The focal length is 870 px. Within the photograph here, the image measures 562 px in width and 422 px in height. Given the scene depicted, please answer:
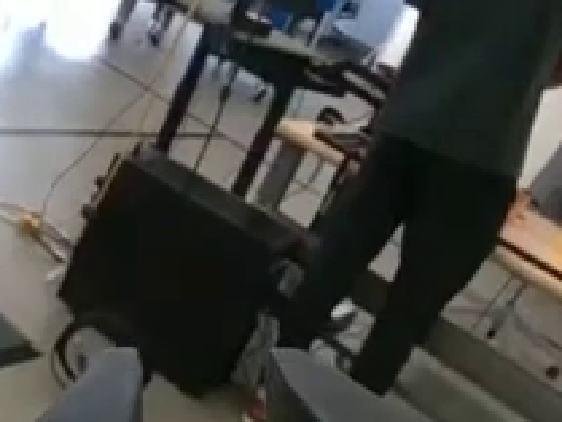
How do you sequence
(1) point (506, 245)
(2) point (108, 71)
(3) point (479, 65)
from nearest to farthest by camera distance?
(3) point (479, 65)
(1) point (506, 245)
(2) point (108, 71)

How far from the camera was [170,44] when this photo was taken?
679.3 centimetres

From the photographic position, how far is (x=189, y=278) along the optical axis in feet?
8.683

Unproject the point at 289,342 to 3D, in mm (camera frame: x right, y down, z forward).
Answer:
(15, 389, 2616)

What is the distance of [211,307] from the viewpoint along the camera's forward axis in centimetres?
264.6

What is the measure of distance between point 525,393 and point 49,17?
465.0 cm

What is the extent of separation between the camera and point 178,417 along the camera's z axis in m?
2.605

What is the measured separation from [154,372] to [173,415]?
19.6 cm

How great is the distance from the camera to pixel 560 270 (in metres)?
2.587

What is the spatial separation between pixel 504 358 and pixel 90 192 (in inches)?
78.09

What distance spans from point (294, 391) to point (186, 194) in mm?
2543

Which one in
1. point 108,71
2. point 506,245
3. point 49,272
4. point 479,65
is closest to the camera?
point 479,65

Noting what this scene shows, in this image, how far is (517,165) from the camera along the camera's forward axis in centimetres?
230.1

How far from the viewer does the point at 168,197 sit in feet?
8.593

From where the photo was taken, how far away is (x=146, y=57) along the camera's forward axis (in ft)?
20.974

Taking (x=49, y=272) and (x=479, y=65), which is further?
(x=49, y=272)

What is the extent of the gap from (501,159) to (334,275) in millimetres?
546

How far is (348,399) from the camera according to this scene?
0.298 feet

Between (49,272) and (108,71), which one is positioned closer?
(49,272)

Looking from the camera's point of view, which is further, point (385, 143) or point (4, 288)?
point (4, 288)

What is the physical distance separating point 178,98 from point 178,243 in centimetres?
108.1

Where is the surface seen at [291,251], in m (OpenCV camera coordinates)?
(0.022, 0.121, 2.644)

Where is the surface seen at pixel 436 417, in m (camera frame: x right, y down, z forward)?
(0.539, 0.739, 3.233)
